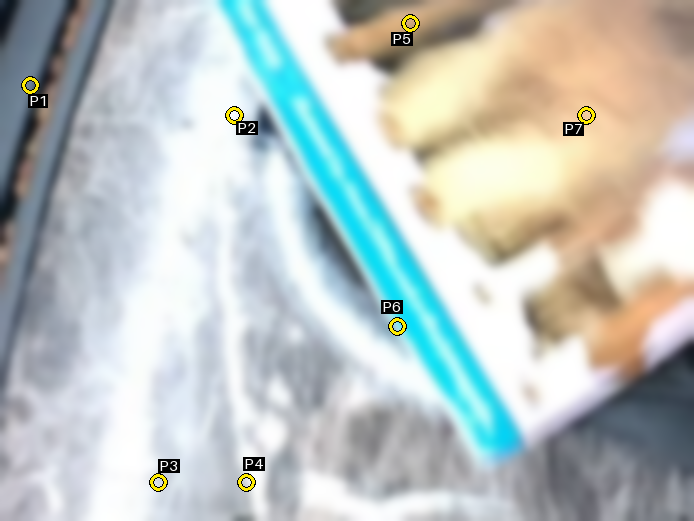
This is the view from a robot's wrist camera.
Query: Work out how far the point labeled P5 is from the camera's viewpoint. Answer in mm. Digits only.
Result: 197
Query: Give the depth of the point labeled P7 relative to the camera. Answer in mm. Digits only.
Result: 193
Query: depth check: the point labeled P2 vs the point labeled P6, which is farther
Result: point labeled P2
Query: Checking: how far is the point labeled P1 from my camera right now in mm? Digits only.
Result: 264
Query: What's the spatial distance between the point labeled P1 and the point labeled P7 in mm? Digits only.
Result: 199
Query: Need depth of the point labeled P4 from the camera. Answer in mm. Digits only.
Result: 244
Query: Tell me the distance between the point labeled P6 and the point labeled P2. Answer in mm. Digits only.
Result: 111
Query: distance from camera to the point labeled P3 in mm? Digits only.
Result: 246
